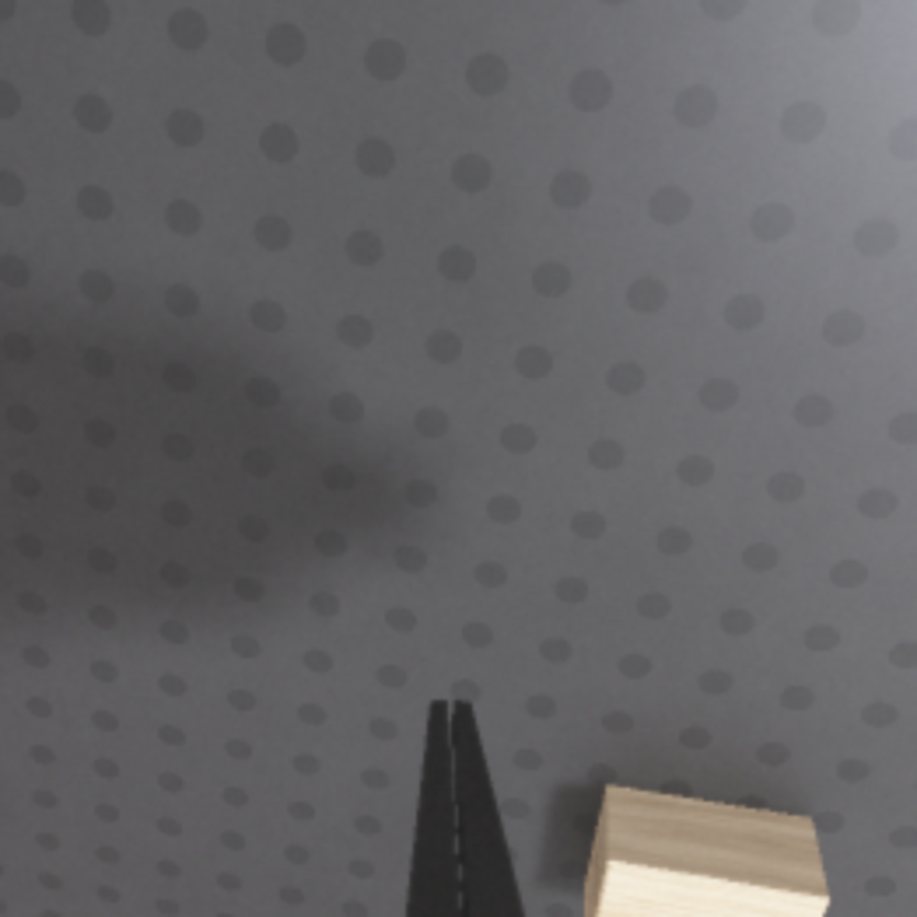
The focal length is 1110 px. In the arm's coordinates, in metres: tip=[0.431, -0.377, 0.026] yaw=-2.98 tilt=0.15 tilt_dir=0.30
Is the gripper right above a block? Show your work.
Block: at (701, 890)
Spot straight below the gripper: (481, 488)
Error right in the image ~ 0.048 m
Error up in the image ~ -0.074 m
Image right, in the arm's axes = (cos(yaw), sin(yaw)) = (cos(-2.98), sin(-2.98)) = (-0.987, -0.161)
Image up, in the arm's axes = (-sin(yaw), cos(yaw)) = (0.161, -0.987)
Move = error right * image right + error up * image up = 0.048 * (-0.987, -0.161) + (-0.074) * (0.161, -0.987) = (-0.059, 0.065) m
Goal = tip + move = (0.431, -0.377) + (-0.059, 0.065) = (0.372, -0.312) m
Distance to move = sqrt((-0.059)**2 + 0.065**2) = 0.088 m
Lined up (within 0.02 m)? 0.088 >= 0.02, so no
